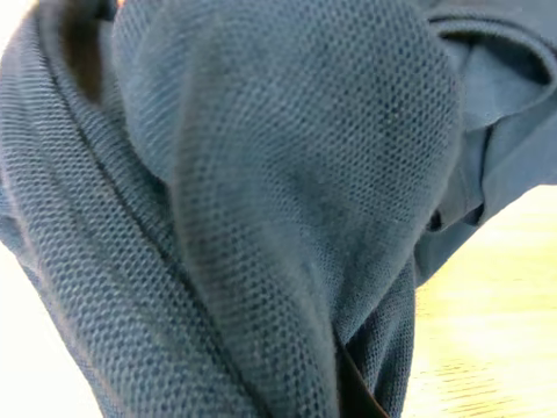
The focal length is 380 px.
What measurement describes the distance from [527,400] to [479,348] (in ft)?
0.266

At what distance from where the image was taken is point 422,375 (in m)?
0.262

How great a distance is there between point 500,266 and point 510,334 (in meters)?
0.060

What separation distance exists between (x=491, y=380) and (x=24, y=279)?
1.044ft

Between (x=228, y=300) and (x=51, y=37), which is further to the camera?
(x=51, y=37)

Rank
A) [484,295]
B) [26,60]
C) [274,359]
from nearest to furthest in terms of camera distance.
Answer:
[274,359] < [26,60] < [484,295]

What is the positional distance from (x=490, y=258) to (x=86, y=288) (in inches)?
10.47

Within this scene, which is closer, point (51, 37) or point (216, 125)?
point (216, 125)

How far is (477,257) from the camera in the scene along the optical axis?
0.837 feet

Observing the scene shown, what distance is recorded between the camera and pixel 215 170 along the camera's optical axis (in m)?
0.067

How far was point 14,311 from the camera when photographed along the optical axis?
18.5 cm

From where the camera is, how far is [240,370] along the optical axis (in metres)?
0.065

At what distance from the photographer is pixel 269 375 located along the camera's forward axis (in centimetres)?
6.4

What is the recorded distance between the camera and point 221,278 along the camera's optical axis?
0.218 ft

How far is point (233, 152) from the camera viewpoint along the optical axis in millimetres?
68

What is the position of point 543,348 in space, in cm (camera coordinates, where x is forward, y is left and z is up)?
(29.2, -21.6, -11.4)

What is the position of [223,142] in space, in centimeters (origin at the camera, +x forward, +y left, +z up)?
(6.7, 1.0, 1.2)

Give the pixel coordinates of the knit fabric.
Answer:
(275,174)
